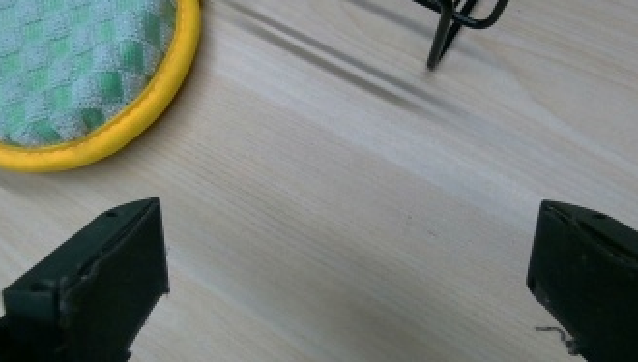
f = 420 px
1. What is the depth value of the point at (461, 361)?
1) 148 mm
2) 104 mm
1
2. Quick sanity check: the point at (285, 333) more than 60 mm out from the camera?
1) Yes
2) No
1
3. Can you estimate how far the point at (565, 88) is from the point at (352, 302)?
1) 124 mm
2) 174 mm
1
